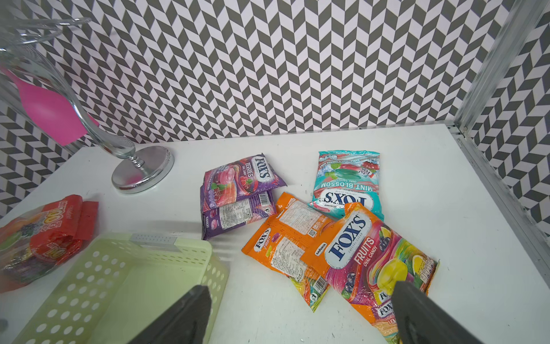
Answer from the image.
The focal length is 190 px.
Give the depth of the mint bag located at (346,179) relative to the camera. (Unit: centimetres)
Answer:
38.9 cm.
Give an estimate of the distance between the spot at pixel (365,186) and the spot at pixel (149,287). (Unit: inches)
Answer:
16.6 in.
